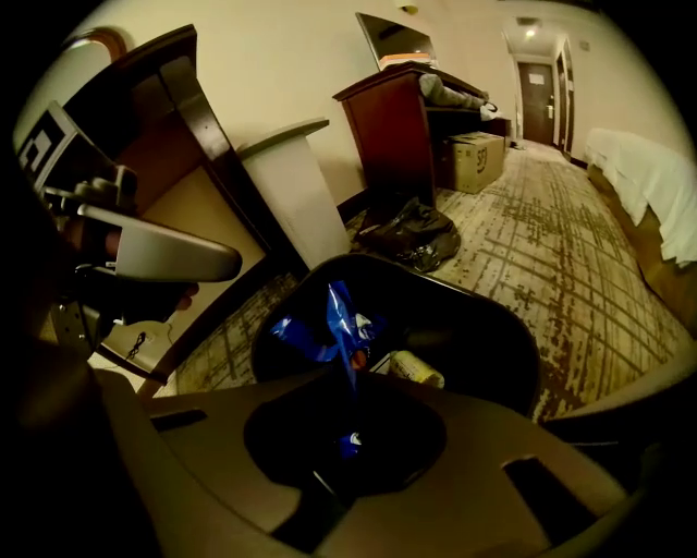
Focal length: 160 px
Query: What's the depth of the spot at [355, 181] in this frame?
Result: approximately 0.902 metres
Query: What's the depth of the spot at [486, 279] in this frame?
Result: approximately 0.450 metres
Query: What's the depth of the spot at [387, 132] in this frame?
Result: approximately 0.584 metres
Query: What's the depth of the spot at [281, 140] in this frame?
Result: approximately 0.359 metres
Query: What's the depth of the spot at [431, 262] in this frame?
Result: approximately 0.523 metres
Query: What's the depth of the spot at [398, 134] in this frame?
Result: approximately 0.562 metres
